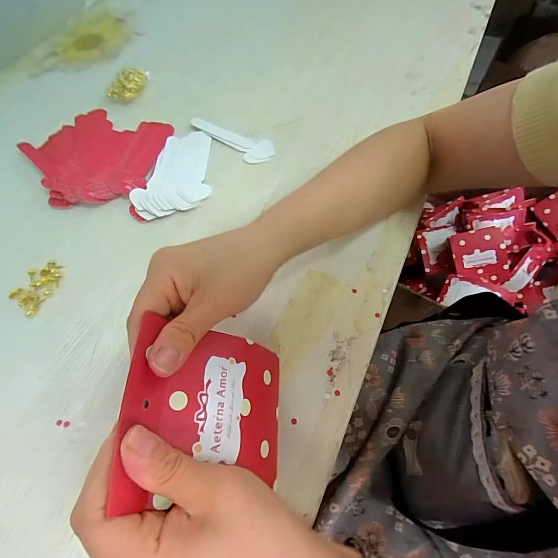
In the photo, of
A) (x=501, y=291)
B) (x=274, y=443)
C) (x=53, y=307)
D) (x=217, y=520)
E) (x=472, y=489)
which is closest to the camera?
(x=217, y=520)

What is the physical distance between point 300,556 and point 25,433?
0.25 metres

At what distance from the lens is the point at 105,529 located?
0.14 m

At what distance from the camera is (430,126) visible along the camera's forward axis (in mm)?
295

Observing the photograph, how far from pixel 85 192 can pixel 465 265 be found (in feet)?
2.29

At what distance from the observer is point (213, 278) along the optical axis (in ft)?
0.64

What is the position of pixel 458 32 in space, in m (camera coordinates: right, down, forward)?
(0.314, -0.430, 0.562)

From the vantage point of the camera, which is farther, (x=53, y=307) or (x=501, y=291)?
(x=501, y=291)

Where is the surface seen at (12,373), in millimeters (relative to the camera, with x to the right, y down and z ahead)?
(-241, 85, 292)

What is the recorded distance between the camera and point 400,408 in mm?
358

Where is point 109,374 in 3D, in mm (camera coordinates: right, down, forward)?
(-152, 85, 288)

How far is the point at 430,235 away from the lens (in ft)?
2.52

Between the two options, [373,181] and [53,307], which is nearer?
[373,181]

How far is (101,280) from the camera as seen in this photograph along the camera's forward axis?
332mm

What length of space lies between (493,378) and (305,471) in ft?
0.61

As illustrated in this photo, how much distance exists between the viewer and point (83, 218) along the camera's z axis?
0.37 m

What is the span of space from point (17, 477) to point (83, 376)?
8.3 centimetres

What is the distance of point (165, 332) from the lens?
0.18m

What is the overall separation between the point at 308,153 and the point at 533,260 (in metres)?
0.58

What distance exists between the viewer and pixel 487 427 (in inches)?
11.85

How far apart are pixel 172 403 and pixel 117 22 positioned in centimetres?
71.8

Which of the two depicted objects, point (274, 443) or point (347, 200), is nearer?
point (274, 443)

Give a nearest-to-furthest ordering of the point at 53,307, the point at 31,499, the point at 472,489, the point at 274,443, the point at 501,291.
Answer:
the point at 274,443
the point at 31,499
the point at 472,489
the point at 53,307
the point at 501,291
